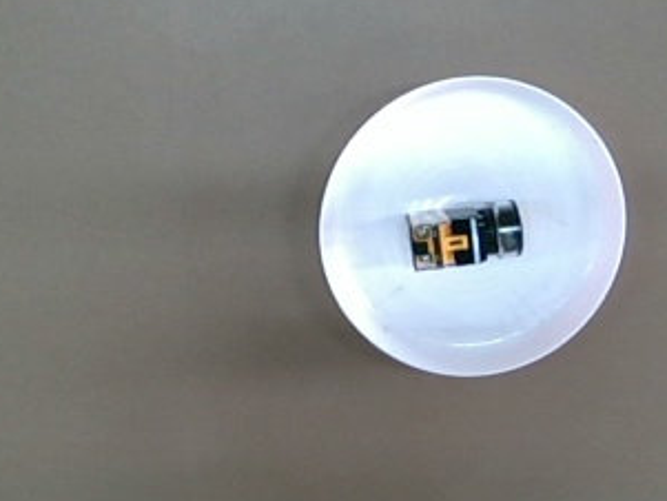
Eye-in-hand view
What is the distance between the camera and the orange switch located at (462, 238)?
approx. 19.8 in
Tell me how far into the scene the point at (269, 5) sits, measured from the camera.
approx. 20.0 in
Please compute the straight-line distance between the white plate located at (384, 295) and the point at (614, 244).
approx. 5.7 in
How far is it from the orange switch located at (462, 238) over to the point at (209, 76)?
approx. 7.0 in
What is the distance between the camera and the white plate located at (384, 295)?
approx. 21.5 in
